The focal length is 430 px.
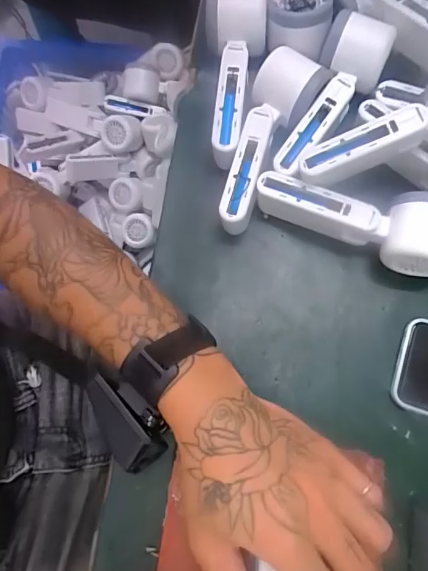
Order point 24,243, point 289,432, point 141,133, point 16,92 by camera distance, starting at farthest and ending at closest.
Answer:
1. point 16,92
2. point 141,133
3. point 24,243
4. point 289,432

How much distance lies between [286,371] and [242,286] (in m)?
0.08

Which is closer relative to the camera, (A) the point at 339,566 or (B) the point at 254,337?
(A) the point at 339,566

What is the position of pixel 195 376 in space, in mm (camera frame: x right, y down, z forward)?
(-11, 59, 287)

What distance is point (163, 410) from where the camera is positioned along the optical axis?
11.14 inches

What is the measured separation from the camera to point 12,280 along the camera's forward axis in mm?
332

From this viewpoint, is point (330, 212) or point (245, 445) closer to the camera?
point (245, 445)

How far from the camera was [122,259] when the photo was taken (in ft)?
1.10

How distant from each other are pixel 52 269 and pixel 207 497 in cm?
18.3

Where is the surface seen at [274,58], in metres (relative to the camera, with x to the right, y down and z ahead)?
(0.051, -0.192, 0.358)

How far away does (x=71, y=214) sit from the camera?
34.1 cm

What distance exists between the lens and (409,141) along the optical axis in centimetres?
32.1

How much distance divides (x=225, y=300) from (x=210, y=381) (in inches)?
3.78

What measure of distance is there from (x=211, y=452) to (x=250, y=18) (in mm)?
366

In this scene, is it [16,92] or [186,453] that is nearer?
[186,453]

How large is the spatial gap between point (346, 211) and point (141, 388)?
0.663ft

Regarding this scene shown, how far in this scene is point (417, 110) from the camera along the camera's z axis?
31.0 cm

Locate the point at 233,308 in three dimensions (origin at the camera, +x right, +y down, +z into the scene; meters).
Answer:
(0.017, 0.019, 0.365)

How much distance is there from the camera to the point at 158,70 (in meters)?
0.70

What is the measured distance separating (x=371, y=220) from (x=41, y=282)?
251 millimetres

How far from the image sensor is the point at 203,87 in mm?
416

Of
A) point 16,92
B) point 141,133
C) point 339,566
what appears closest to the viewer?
point 339,566

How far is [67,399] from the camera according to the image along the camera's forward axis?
468 millimetres
